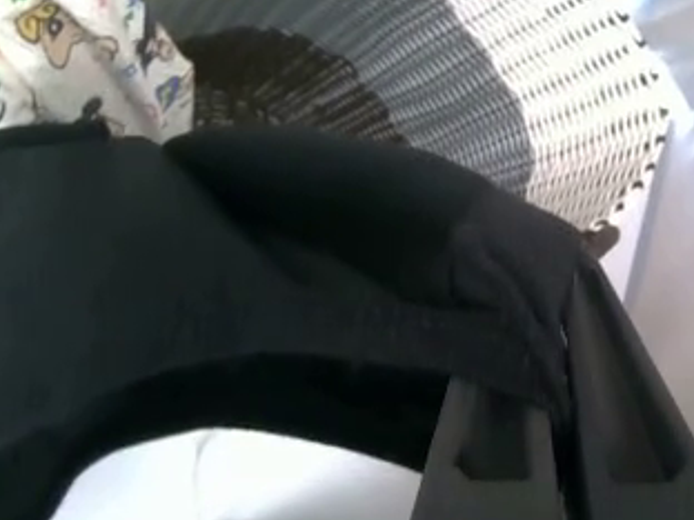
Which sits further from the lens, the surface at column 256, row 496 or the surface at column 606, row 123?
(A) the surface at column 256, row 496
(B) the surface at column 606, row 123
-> (A) the surface at column 256, row 496
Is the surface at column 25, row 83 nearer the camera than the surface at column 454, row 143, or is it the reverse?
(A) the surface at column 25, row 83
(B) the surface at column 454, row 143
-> (A) the surface at column 25, row 83
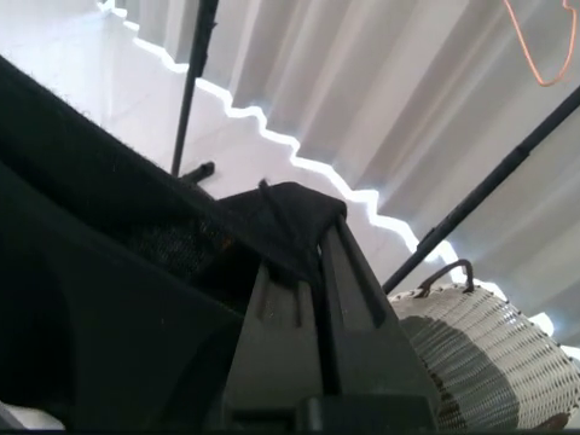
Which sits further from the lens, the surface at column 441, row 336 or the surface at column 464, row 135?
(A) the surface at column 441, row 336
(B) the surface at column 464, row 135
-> (B) the surface at column 464, row 135
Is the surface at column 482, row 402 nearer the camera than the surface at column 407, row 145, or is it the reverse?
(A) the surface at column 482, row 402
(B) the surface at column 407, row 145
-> (A) the surface at column 482, row 402
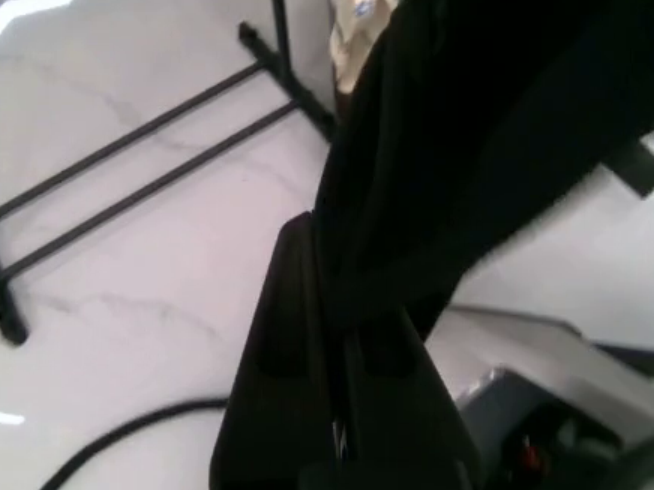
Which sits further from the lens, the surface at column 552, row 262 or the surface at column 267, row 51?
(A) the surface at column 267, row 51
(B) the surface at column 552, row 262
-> (A) the surface at column 267, row 51
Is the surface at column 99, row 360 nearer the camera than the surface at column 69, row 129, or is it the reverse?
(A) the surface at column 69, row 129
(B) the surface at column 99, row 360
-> (B) the surface at column 99, row 360
